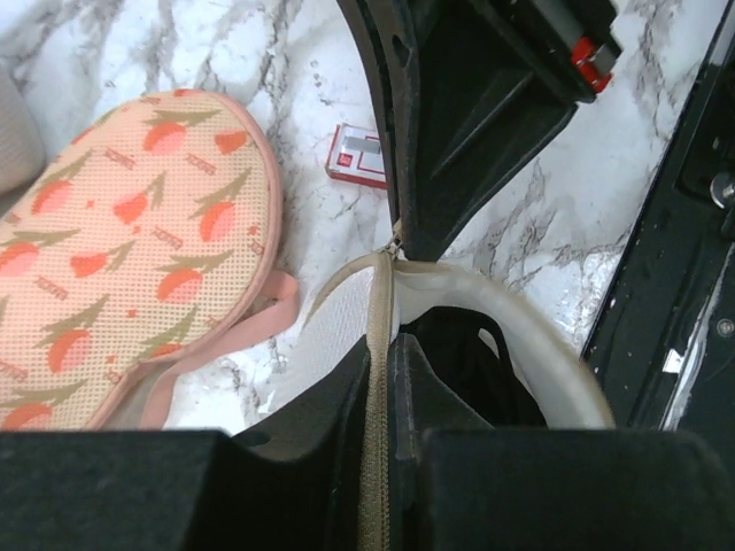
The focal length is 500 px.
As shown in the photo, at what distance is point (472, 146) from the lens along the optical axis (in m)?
0.174

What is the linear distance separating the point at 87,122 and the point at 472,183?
0.357 meters

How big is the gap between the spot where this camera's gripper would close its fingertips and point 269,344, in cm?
21.6

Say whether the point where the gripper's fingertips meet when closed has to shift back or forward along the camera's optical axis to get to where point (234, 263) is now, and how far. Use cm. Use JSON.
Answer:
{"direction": "forward", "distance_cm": 17.1}

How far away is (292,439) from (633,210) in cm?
34.1

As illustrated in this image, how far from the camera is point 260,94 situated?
1.306 ft

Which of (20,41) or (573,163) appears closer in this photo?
(573,163)

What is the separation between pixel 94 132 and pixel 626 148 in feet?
1.230

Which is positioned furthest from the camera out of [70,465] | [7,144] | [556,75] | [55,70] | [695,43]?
[55,70]

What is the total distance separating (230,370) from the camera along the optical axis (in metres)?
0.350

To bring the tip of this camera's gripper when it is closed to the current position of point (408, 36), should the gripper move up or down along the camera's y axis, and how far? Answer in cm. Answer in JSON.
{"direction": "up", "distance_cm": 8.8}

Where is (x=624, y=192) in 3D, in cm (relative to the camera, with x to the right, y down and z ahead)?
(18.5, -6.0, 34.4)

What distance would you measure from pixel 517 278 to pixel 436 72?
21.0 centimetres

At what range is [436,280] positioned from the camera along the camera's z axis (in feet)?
0.621

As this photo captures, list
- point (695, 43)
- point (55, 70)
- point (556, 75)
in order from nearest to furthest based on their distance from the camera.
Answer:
point (556, 75)
point (695, 43)
point (55, 70)

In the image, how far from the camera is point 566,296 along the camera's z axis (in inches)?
13.09

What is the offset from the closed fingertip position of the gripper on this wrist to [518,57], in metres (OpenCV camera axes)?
(0.042, -0.088, 0.003)

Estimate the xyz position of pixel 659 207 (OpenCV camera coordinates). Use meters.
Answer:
(0.209, -0.049, 0.339)

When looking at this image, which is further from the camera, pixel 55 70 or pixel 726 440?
pixel 55 70

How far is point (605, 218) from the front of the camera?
0.341 meters

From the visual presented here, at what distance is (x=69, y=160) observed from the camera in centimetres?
35.0

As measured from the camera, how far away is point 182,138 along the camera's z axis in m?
0.339

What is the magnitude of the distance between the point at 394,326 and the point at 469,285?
65mm

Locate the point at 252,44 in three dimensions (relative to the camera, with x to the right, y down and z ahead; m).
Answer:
(-0.092, -0.186, 0.410)

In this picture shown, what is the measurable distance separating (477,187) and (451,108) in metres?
0.031

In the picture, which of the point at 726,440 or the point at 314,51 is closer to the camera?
the point at 726,440

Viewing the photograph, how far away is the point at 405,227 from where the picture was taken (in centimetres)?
18.3
